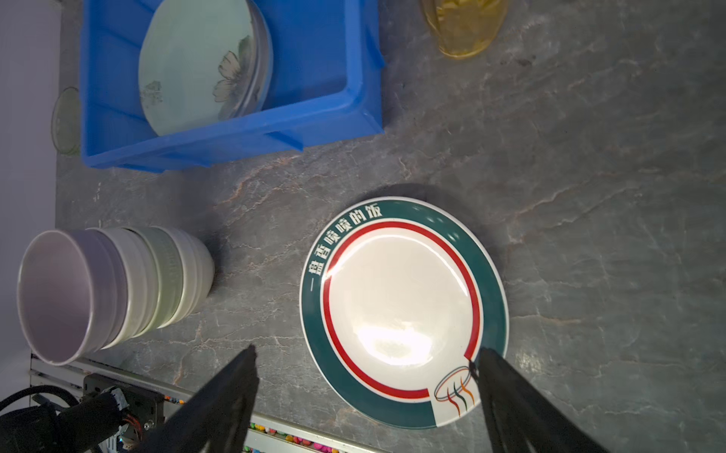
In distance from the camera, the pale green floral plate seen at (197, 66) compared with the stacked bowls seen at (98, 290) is farther.
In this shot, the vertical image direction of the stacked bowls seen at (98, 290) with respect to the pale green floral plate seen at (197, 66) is down.
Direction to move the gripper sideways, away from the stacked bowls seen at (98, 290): right.
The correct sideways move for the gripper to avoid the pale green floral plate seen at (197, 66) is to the right.
